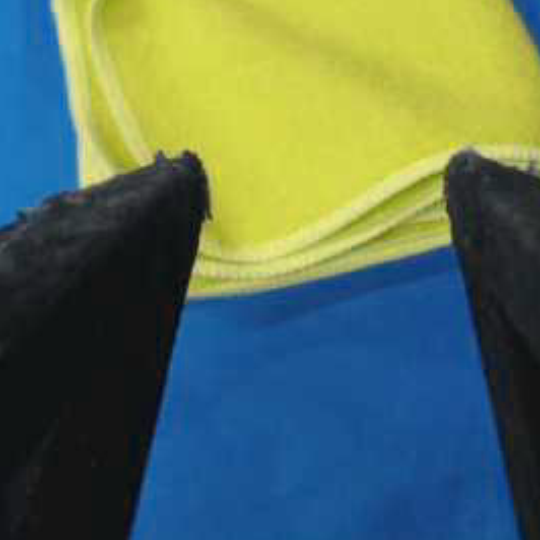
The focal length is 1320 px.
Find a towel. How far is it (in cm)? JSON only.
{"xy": [344, 47], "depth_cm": 41.7}
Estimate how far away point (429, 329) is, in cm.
36.7
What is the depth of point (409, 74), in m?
0.403
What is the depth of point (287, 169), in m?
0.382
